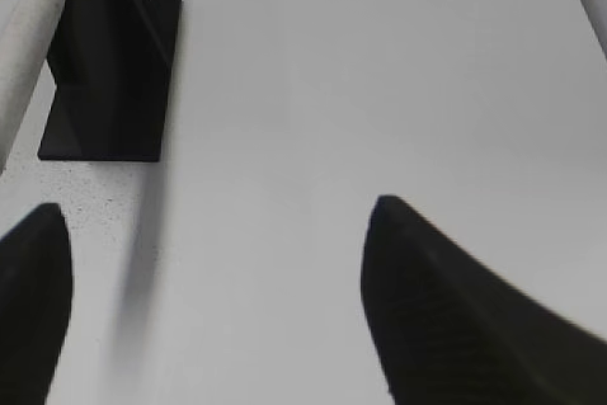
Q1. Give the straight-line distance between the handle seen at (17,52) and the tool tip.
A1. I estimate 6.5 in.

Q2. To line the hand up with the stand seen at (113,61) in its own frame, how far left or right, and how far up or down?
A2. Move 2.4 in left and 2.2 in down.

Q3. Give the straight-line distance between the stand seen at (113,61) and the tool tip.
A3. I estimate 11.2 in.

